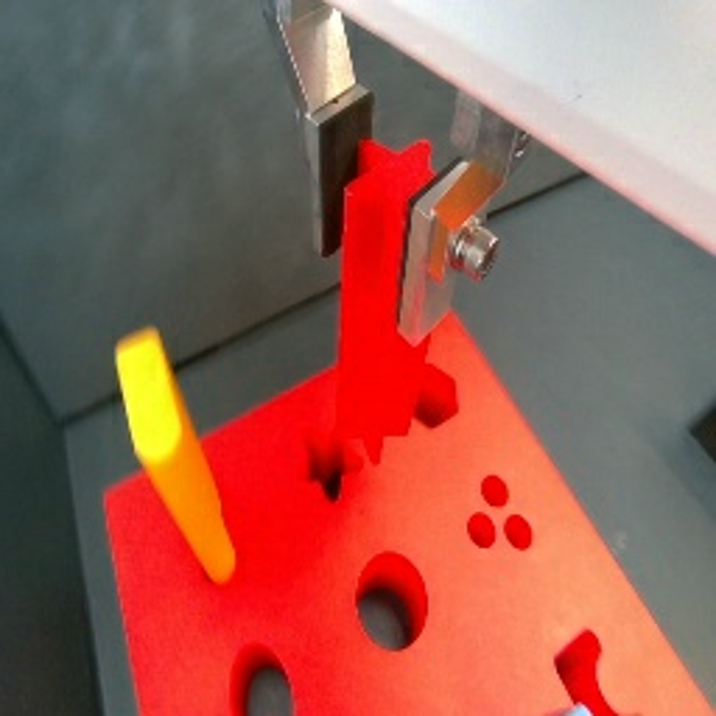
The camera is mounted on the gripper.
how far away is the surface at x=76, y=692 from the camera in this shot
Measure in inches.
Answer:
Roughly 8.9 inches.
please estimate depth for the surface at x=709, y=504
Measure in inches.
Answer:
Roughly 11.9 inches.
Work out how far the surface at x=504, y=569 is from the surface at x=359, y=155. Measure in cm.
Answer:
Roughly 17.6 centimeters.
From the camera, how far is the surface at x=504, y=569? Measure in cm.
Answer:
Roughly 22.7 centimeters.
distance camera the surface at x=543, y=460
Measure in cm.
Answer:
Roughly 25.6 centimeters.
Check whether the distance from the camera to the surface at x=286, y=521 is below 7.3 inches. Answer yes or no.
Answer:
No.
